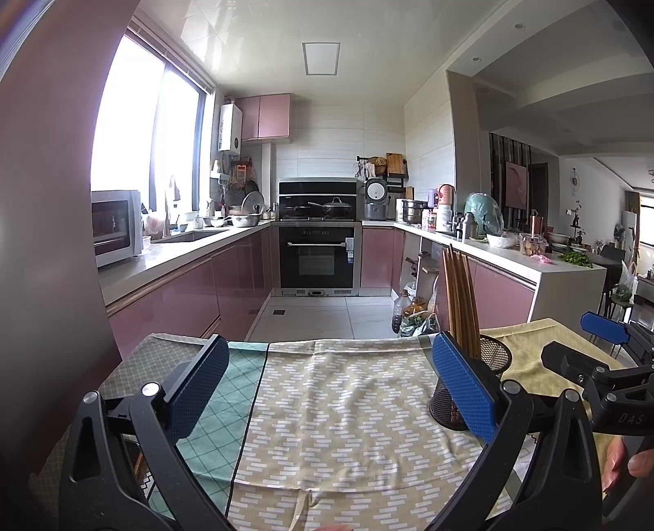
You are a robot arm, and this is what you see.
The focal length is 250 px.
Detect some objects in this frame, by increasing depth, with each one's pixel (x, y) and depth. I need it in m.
patterned tablecloth: [298, 436], 0.242 m
black mesh pen holder: [496, 355], 0.256 m
white bowl: [505, 242], 1.028 m
white bowl: [187, 217], 1.671 m
plastic bottle: [418, 305], 1.741 m
plastic bottle: [403, 301], 1.878 m
white water heater: [231, 119], 2.154 m
black built-in oven: [319, 260], 2.579 m
rice cooker: [376, 199], 2.788 m
wooden cutting board: [395, 161], 2.837 m

